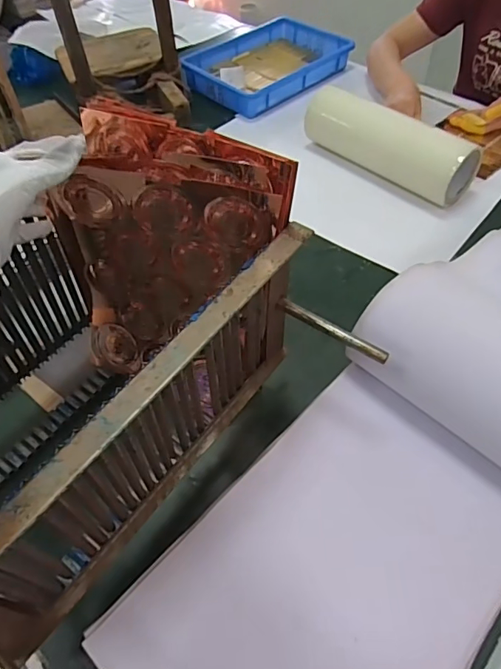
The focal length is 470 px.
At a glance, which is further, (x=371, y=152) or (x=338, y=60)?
(x=338, y=60)

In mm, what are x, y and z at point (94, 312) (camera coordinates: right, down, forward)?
(-204, -29, 613)

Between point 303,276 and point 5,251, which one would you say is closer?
point 5,251

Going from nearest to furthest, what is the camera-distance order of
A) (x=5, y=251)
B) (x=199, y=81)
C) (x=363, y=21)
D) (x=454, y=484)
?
(x=5, y=251) < (x=454, y=484) < (x=199, y=81) < (x=363, y=21)

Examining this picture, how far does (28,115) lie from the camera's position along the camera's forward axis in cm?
93.6

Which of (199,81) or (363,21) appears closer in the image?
(199,81)

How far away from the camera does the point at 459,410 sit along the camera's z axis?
470 mm

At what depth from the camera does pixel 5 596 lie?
0.336 meters

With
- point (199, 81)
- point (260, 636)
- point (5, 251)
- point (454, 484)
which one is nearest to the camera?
point (5, 251)

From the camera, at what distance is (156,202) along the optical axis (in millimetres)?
433

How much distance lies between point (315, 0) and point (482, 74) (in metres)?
1.470

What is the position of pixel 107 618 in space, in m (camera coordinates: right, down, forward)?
(-0.129, 0.255, 0.421)

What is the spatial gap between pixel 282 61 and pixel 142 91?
1.241 feet

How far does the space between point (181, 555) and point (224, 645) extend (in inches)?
3.34

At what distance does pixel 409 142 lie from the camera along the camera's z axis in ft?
2.574

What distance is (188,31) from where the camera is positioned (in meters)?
1.335

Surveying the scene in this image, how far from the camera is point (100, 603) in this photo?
0.456 meters

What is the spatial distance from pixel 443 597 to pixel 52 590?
0.342 meters

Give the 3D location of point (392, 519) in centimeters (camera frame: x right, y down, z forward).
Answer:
(14.0, 18.2, 46.3)

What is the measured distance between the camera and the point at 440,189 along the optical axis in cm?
76.3

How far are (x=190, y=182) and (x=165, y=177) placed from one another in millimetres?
22

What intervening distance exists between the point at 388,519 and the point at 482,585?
0.308 feet

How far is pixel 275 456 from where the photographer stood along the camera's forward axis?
1.630 ft
